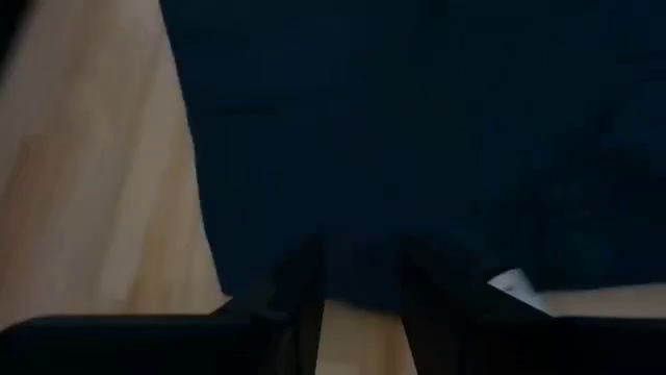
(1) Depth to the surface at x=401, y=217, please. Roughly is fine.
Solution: 19 cm.
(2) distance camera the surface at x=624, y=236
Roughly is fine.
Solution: 17 cm.
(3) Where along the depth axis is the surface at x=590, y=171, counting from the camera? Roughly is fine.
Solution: 18 cm.
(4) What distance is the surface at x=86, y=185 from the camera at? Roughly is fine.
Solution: 23 cm.
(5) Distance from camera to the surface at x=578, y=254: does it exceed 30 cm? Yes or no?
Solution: No.
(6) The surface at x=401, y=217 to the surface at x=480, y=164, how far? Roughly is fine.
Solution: 6 cm.
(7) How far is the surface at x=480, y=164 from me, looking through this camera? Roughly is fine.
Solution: 19 cm.
